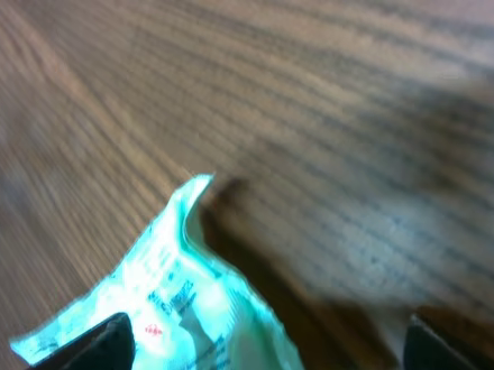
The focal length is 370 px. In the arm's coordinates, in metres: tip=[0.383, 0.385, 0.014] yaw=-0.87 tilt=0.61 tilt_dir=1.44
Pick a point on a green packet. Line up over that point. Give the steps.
Green packet: at (217, 353)
Spot straight below the gripper: (266, 333)
Gap right in the image ≈ -0.010 m
Gap up in the image ≈ -0.004 m
Image right, in the arm's axes = (cos(yaw), sin(yaw)) = (cos(-0.87), sin(-0.87)) = (0.645, -0.764)
Image up, in the arm's axes = (-sin(yaw), cos(yaw)) = (0.764, 0.645)
Move = gap right × image right + gap up × image up = -0.010 × (0.645, -0.764) + (-0.004) × (0.764, 0.645) = (-0.010, 0.005) m
Goal = tip + move = (0.383, 0.385) + (-0.010, 0.005) = (0.373, 0.390) m
Distance to move = √((-0.010)² + 0.005²) = 0.011 m
Already lined up (within 0.02 m)? 0.011 < 0.02, so yes
